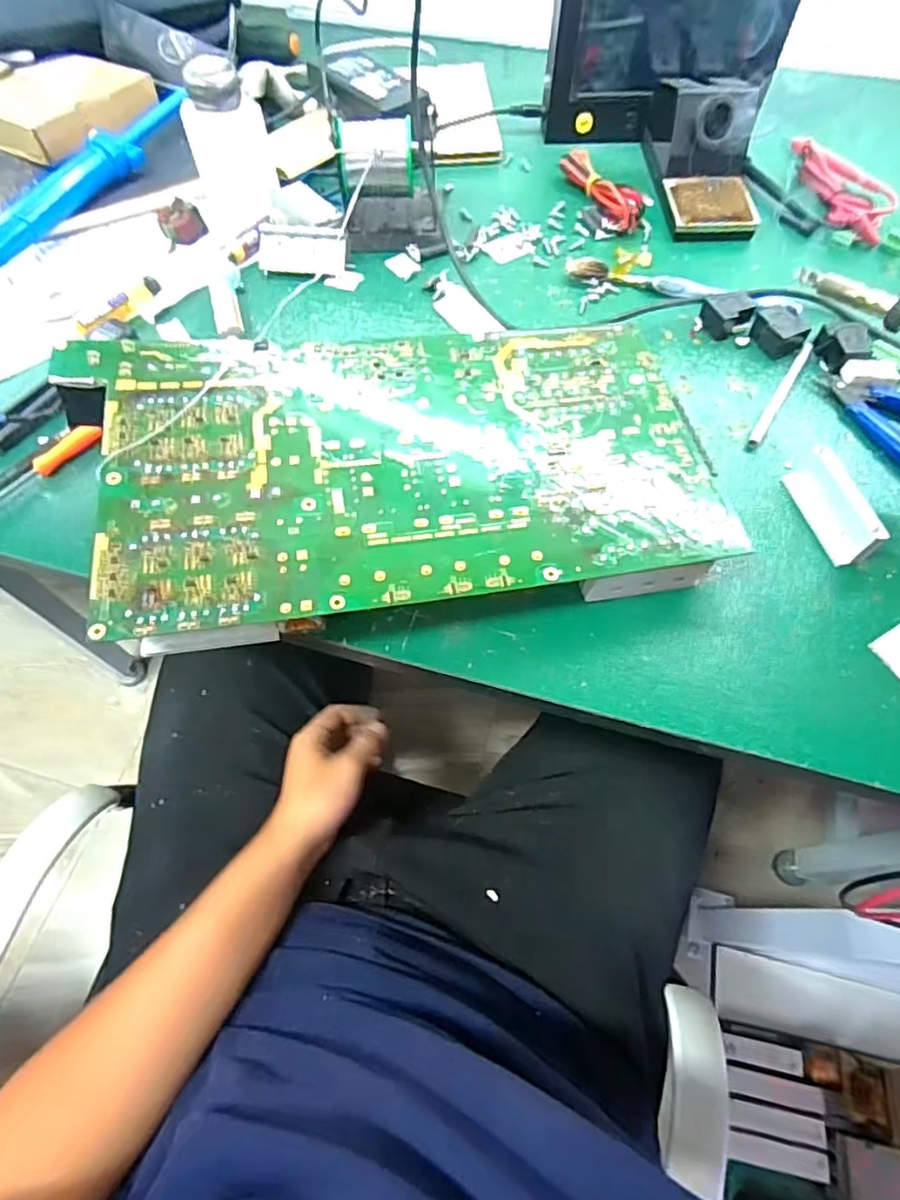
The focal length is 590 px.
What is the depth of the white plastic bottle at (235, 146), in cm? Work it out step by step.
Edges: (205, 53), (250, 228)
True span ≈ 14.7 cm
Span in pixels = √((250 − 205)² + (228 − 53)²) = 181 px
Depth = focal length × true span ÷ span in pixels = 590 × 14.7 ÷ 181 = 47.9 cm
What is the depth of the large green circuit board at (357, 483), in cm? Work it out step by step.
Edges: (87, 597), (740, 522)
True span ≈ 38.9 cm
Span in pixels = √((740 − 87)² + (597 − 522)²) = 657 px
Depth = focal length × true span ÷ span in pixels = 590 × 38.9 ÷ 657 = 34.9 cm
